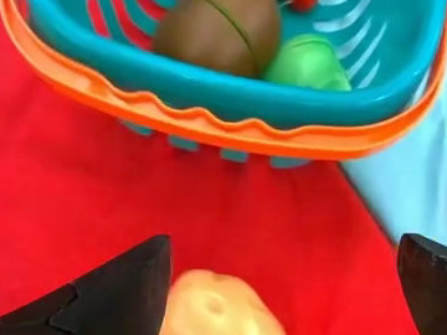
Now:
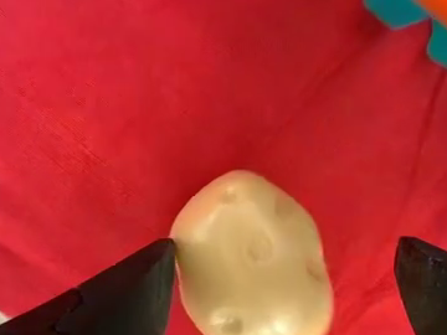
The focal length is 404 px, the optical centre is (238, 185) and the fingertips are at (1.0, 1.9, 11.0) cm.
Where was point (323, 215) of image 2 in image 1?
[256, 282]
